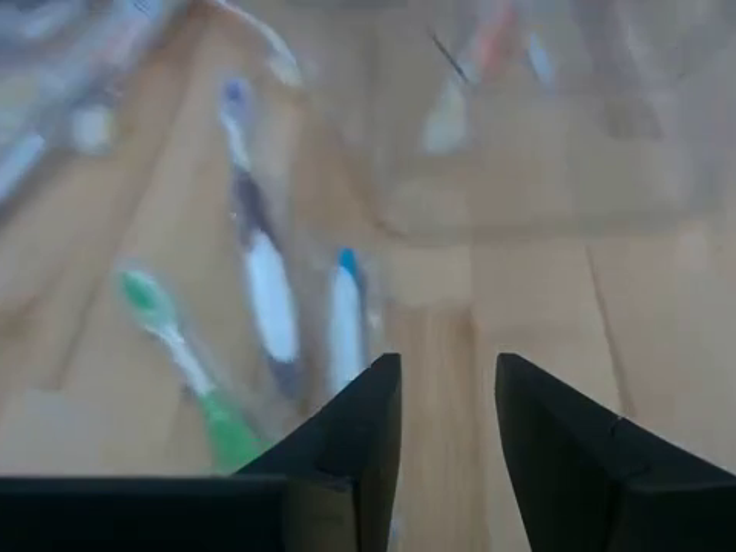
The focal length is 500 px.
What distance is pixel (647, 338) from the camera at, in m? 0.159 meters.
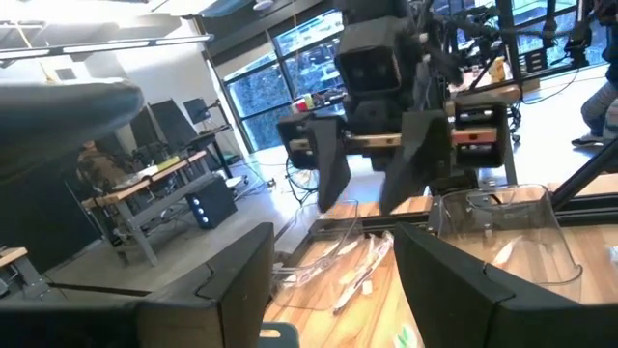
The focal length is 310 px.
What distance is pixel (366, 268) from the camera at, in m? 0.629 meters.
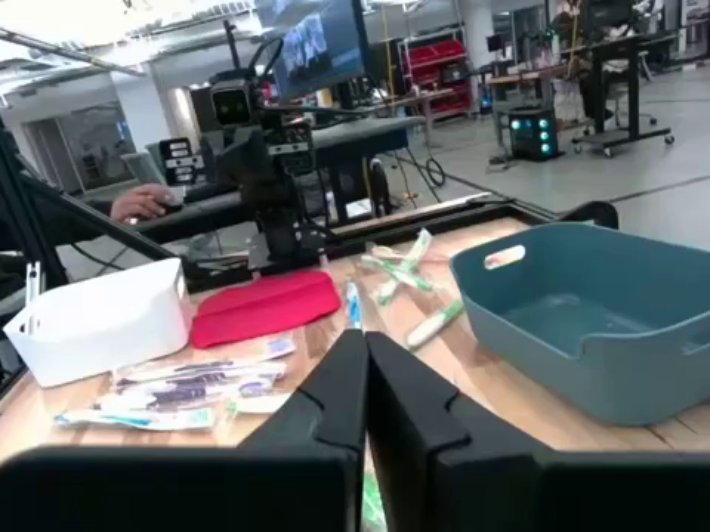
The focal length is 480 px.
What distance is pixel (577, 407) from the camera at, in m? 0.356 meters.
